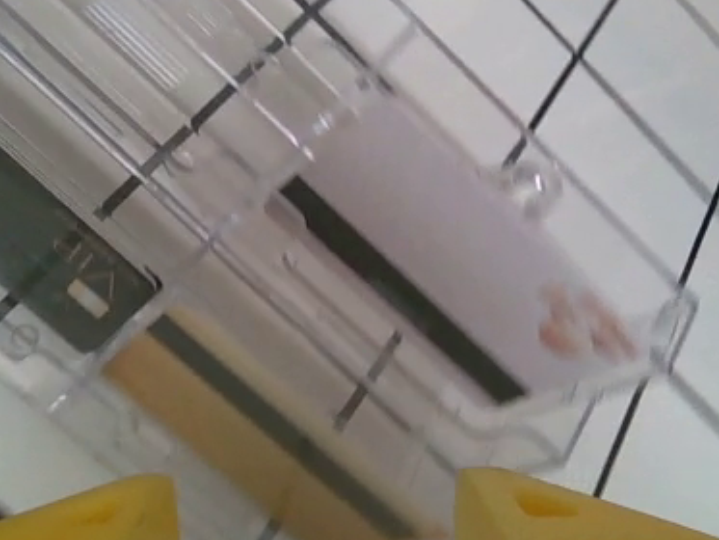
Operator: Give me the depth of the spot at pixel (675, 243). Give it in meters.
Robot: 0.356 meters
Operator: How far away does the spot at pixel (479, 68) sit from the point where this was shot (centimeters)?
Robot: 32.3 centimeters
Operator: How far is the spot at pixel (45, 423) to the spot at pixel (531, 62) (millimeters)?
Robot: 251 millimeters
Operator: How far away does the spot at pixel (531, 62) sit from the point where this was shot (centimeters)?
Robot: 34.1 centimeters
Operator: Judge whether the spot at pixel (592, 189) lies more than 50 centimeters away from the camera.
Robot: no
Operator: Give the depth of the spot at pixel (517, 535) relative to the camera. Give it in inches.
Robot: 2.9 inches
